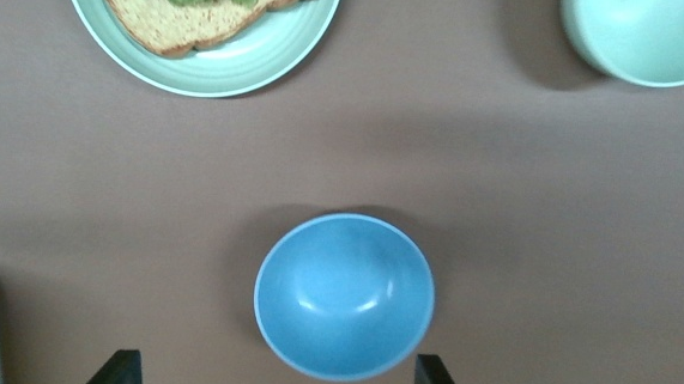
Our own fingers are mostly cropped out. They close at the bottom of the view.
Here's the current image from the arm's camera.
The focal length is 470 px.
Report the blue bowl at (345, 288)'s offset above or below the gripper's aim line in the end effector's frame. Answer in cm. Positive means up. -3.0
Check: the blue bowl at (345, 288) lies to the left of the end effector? No
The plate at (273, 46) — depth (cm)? 35.0
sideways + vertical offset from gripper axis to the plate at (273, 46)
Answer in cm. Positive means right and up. [-1.6, 16.5]
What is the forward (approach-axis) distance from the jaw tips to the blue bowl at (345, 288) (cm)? 22.8
